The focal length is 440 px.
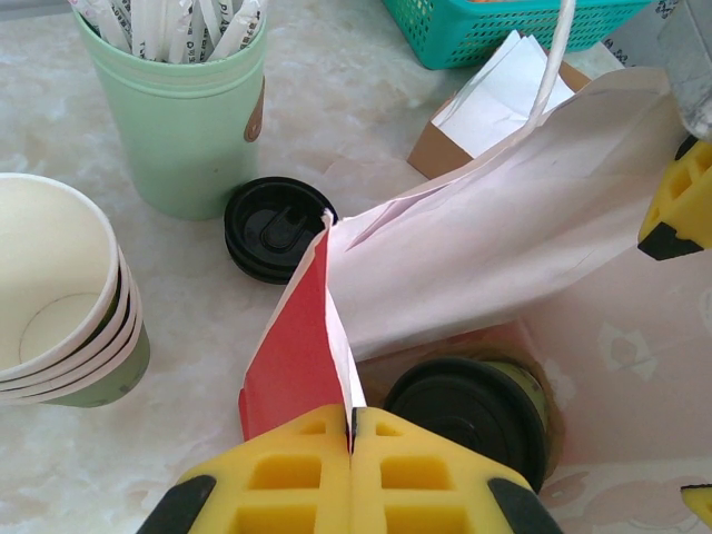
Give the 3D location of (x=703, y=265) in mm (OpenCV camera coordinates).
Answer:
(174, -3, 211)

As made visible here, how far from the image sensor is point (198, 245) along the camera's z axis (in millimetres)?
356

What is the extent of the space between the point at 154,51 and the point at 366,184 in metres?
0.232

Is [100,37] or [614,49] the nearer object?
[100,37]

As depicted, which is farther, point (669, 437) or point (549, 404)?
point (549, 404)

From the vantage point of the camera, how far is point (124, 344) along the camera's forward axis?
0.209m

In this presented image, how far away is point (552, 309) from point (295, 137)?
0.278 m

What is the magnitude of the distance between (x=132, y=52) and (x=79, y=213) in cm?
9.3

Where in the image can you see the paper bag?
(501,244)

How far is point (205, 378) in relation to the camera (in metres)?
0.314

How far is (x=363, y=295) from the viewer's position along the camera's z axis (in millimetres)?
217

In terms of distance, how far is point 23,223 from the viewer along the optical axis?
203 mm

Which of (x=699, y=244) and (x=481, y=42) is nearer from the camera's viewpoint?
(x=699, y=244)

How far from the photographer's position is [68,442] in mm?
279

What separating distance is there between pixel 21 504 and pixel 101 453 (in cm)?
4.7

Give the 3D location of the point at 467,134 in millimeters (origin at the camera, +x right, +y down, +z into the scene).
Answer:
(114, -130, 416)

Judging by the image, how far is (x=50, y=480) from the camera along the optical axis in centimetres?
26.9

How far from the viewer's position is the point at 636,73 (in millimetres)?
156
